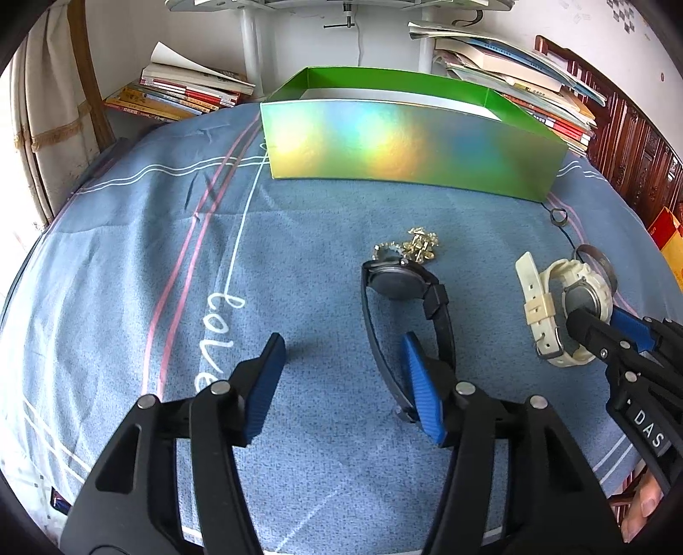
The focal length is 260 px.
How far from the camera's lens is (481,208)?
196 mm

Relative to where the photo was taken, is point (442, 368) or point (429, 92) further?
point (429, 92)

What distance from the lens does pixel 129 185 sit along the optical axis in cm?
24.2

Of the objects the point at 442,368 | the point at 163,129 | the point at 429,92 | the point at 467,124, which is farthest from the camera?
the point at 163,129

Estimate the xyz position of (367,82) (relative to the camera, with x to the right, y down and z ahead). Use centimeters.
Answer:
(3.7, -26.3, 29.6)

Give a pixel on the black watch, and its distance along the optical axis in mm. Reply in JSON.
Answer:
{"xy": [406, 294], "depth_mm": 139}

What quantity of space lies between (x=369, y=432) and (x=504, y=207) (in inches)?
8.30

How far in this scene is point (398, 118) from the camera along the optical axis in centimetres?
16.6

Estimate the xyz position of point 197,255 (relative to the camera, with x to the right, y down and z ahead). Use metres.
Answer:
(-0.100, -0.011, 0.165)

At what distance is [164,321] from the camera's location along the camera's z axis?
5.18 inches

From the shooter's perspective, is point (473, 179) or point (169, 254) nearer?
point (169, 254)

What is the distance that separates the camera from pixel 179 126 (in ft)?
1.143

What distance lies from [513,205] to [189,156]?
36.8 cm

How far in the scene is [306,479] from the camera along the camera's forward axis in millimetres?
86

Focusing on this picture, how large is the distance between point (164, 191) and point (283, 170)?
0.444ft

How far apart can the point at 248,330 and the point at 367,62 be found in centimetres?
58.3

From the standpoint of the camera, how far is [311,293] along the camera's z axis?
5.80 inches

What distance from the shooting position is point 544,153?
0.538ft

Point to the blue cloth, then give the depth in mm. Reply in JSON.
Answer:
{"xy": [128, 278], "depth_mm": 152}
